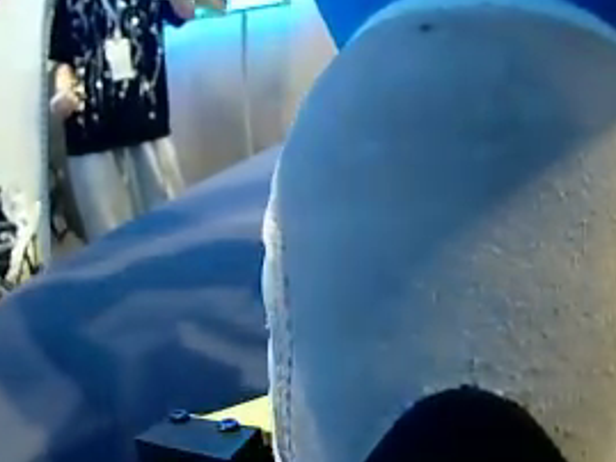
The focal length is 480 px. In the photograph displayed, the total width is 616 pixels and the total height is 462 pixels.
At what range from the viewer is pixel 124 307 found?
281 mm

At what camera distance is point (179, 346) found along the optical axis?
9.08 inches

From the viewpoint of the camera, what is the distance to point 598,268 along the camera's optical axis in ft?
0.174

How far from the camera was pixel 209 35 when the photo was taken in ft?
6.534

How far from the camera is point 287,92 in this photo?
2026 mm

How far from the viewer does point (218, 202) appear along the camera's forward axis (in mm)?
498

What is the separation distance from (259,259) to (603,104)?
0.287 metres

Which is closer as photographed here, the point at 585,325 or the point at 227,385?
the point at 585,325

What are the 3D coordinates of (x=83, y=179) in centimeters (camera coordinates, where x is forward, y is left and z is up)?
(147.2, 76.1, 15.3)

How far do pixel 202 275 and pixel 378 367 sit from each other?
26.5 cm

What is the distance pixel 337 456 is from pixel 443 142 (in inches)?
1.86

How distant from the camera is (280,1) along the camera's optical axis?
6.064ft

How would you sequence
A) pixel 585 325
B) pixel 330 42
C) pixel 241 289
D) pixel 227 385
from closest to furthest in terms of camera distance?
pixel 585 325 → pixel 227 385 → pixel 241 289 → pixel 330 42

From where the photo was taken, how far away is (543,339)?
0.177 feet

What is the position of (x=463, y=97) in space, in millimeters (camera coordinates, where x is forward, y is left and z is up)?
(60, -20, 18)

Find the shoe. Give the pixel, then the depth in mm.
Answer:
[486, 273], 56 mm

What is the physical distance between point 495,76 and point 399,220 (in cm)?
2.3

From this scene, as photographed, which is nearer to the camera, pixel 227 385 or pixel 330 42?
pixel 227 385
